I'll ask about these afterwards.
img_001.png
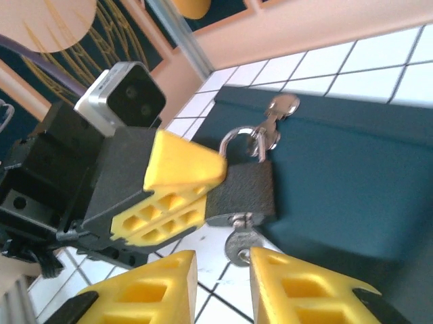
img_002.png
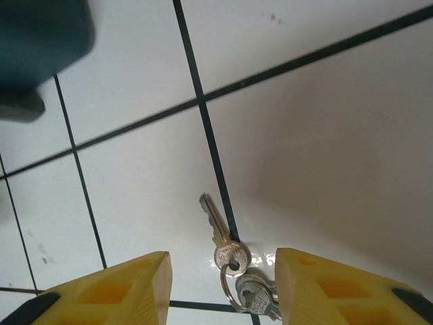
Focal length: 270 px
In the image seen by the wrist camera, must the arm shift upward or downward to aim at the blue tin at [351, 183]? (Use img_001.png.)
up
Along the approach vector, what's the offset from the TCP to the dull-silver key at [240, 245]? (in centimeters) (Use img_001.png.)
1.9 centimeters
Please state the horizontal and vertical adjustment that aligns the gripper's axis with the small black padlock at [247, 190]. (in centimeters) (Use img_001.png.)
1.2 centimeters right, 0.9 centimeters up
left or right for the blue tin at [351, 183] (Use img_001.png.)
right
